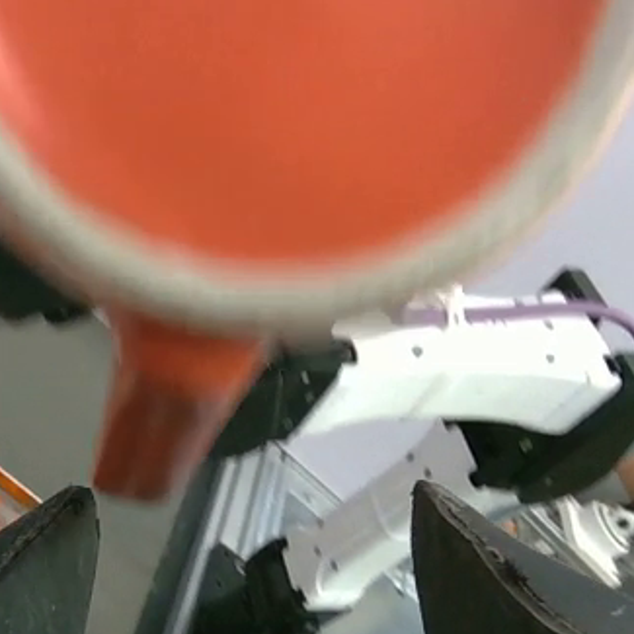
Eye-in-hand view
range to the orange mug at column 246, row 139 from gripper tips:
100 millimeters
